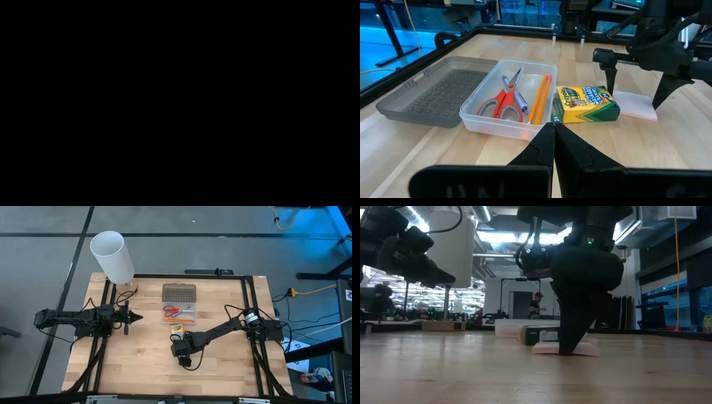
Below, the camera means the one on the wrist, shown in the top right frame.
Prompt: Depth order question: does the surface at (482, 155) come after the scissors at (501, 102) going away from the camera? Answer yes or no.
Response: no

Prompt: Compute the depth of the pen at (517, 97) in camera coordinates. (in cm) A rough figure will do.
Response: 33 cm

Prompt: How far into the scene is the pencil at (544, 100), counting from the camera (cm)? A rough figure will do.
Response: 33 cm

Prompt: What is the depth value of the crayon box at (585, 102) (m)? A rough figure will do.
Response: 0.31 m

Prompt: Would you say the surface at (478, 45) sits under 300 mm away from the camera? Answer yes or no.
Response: no

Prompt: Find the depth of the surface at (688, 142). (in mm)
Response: 275 mm

